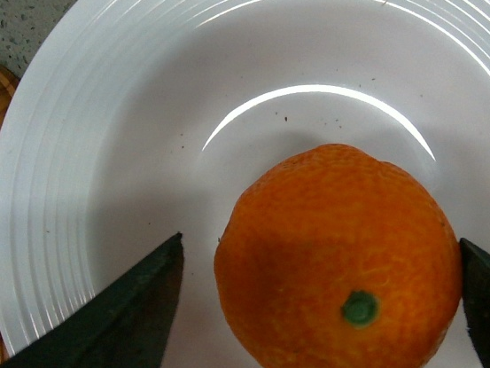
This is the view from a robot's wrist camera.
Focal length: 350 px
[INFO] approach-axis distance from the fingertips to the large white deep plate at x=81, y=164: 2.4 centimetres
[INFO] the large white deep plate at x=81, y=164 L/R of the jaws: left
